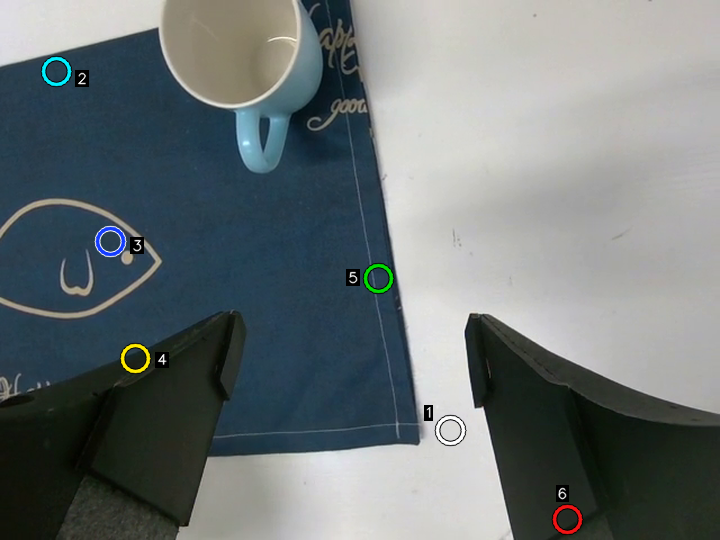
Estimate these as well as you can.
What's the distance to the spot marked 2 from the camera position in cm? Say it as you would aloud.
thirty-six centimetres
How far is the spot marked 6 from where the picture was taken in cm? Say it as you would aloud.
eight centimetres
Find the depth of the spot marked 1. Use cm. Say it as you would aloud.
thirty-seven centimetres
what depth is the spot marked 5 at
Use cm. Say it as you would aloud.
thirty-six centimetres
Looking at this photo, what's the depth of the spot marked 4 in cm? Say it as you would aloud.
ten centimetres
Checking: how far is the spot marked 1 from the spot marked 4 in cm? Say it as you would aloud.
thirty-two centimetres
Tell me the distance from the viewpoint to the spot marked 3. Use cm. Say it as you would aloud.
thirty-eight centimetres
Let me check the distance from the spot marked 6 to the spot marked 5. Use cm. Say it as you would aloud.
twenty-eight centimetres
